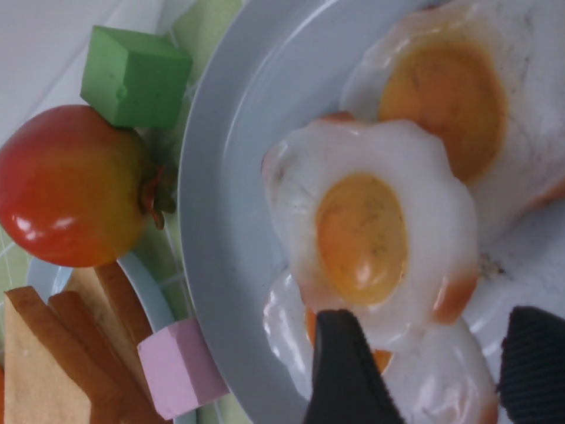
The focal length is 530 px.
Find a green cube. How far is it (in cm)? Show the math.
Location: (136, 75)
Endpoints: (84, 70), (184, 90)
Size in pixels = √((184 - 84)² + (90 - 70)²) = 102 px
True size ≈ 4.7 cm
Distance = focal length × true size / size in pixels = 530 × 4.7 / 102 = 24.4 cm
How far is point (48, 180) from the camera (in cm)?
22.5
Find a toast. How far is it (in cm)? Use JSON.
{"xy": [60, 390], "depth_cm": 27.2}
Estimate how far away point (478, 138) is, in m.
0.14
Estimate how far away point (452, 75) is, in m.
0.15
